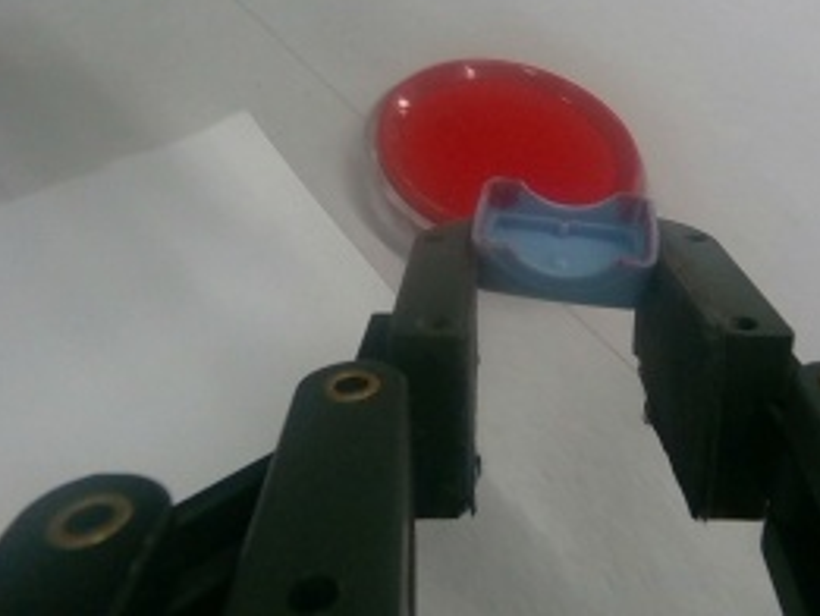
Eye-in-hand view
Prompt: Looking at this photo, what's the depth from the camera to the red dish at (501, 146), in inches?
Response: Roughly 7.6 inches.

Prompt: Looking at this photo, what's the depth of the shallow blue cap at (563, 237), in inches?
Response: Roughly 3.4 inches.

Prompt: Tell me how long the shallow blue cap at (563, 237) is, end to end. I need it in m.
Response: Estimated 0.023 meters.

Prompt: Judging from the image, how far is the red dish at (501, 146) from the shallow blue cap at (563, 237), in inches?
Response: Approximately 4.4 inches.

